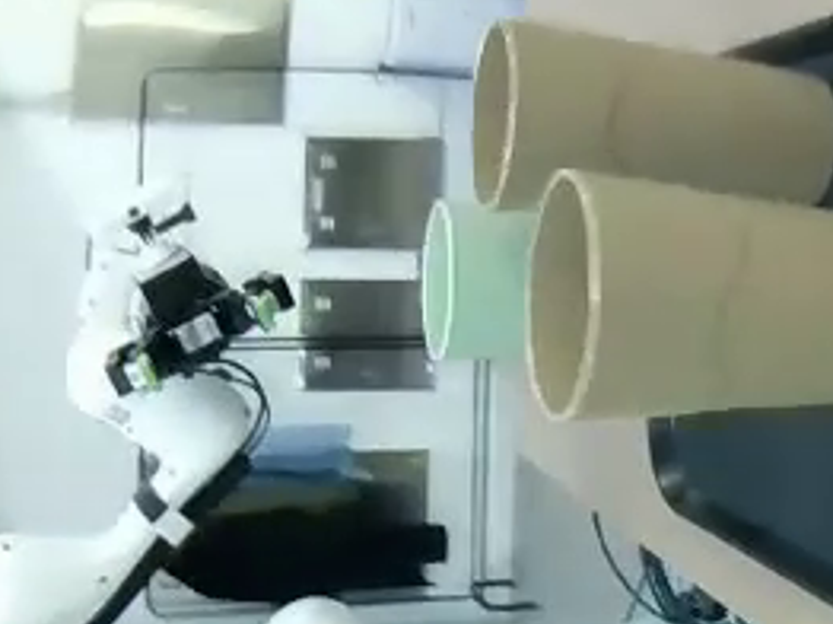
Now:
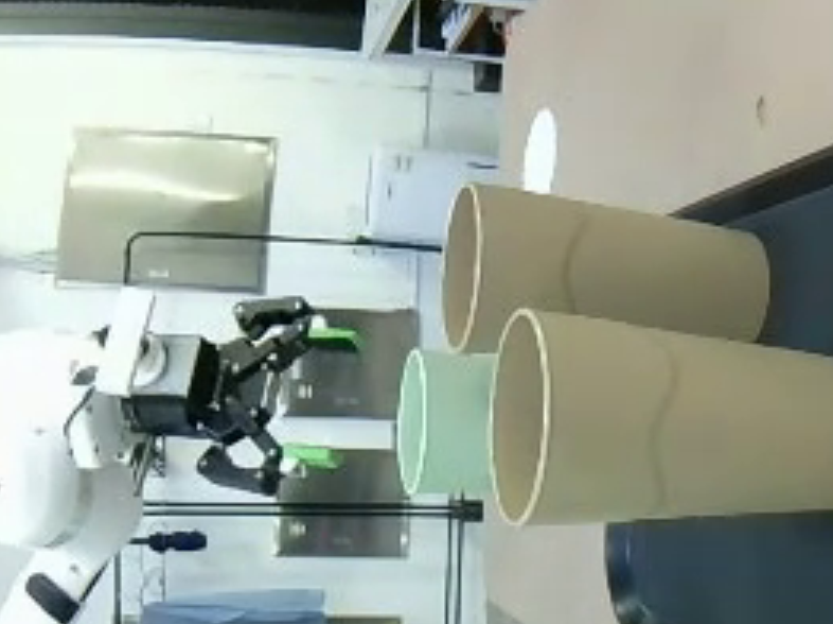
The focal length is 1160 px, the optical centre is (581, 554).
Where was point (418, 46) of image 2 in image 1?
out of view
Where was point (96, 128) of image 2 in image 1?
out of view
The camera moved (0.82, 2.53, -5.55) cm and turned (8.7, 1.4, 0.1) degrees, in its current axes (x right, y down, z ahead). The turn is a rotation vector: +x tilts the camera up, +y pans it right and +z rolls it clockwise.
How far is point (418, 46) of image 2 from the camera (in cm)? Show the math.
Match in image 1: out of view, so can't triangulate
Estimated depth ≈ 379.5 cm
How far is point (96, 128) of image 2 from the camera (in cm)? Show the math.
Match in image 1: out of view, so can't triangulate
Estimated depth ≈ 403.7 cm
